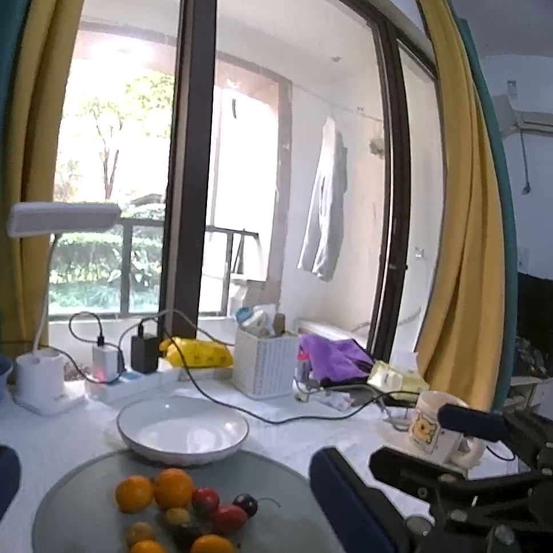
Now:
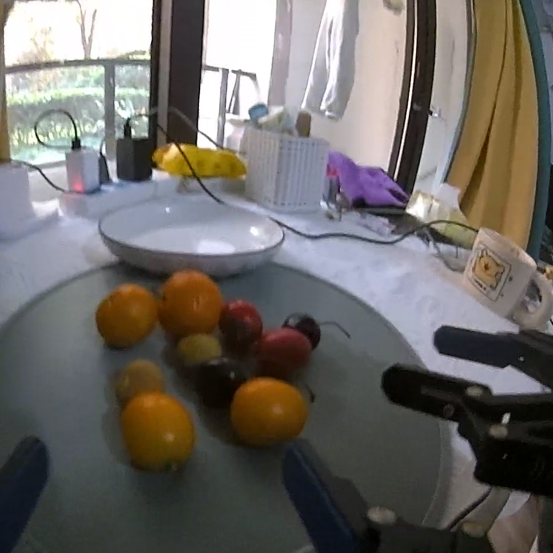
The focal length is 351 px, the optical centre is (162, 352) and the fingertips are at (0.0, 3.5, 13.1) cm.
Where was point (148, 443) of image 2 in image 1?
out of view
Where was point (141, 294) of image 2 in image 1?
[143, 482]
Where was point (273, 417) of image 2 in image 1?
out of view
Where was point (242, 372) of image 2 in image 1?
[200, 531]
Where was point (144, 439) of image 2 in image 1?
out of view
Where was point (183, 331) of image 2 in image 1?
[168, 505]
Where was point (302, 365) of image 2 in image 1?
[239, 528]
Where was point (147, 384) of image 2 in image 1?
[144, 535]
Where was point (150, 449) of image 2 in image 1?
out of view
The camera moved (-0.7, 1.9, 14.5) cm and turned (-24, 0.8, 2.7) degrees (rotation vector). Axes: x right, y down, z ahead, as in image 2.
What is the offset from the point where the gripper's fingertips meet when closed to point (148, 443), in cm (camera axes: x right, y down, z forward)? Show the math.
Match in image 1: out of view, so can't triangulate
Estimated depth ≈ 14.0 cm
Right of the camera = (x - centre x) * depth / focal length = (148 - 162) * 14.0 / 351 = -0.6 cm
Down from the camera = (y - centre y) * depth / focal length = (443 - 352) * 14.0 / 351 = 3.6 cm
Offset = (right, down, depth) - fingertips = (-0.6, 3.6, 14.0) - (0.0, 3.5, 13.1) = (-0.6, 0.1, 0.9) cm
Between the fingers? maybe
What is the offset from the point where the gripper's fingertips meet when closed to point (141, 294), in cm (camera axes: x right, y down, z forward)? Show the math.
Match in image 1: (143, 482)
Lens distortion: too large to triangulate
Estimated depth ≈ 20.8 cm
Right of the camera = (x - centre x) * depth / focal length = (141 - 162) * 20.8 / 351 = -1.2 cm
Down from the camera = (y - centre y) * depth / focal length = (294 - 352) * 20.8 / 351 = -3.4 cm
Offset = (right, down, depth) - fingertips = (-1.2, -3.4, 20.8) - (0.0, 3.5, 13.1) = (-1.2, -6.9, 7.7) cm
Between the fingers? no
